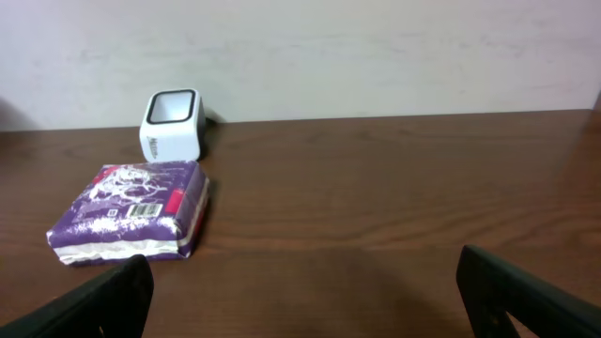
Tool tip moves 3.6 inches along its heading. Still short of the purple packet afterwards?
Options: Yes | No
Yes
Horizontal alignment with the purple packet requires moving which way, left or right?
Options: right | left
left
